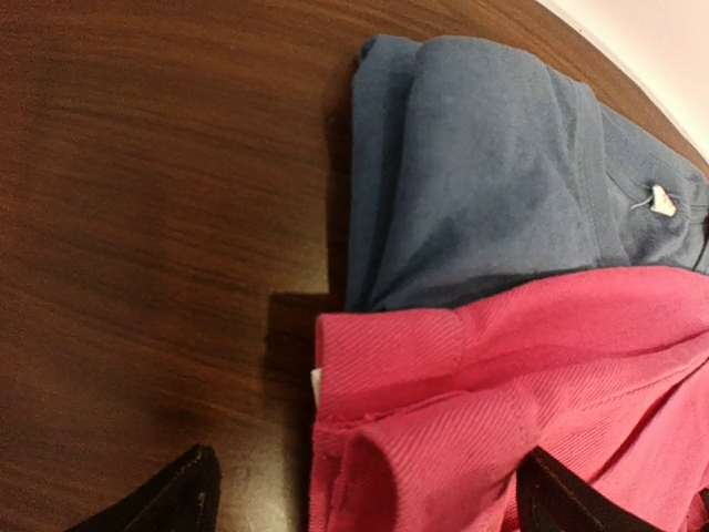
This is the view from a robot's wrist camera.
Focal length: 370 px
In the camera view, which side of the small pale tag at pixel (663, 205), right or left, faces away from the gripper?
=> right
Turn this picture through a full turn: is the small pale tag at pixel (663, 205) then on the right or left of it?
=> right
